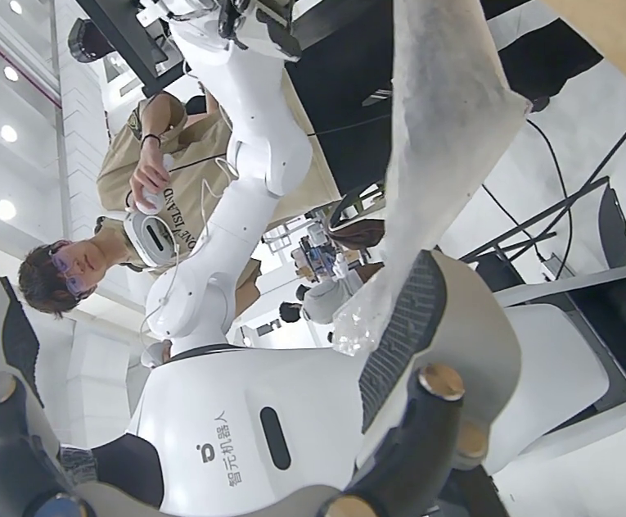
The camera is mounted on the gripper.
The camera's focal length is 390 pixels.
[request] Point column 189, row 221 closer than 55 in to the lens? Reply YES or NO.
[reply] YES.
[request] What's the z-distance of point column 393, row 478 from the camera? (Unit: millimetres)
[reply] 69 mm.
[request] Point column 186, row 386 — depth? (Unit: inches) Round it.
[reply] 18 in.
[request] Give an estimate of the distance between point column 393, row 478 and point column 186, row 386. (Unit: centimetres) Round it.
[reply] 45 cm.
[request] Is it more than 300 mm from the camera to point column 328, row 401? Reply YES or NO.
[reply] YES.
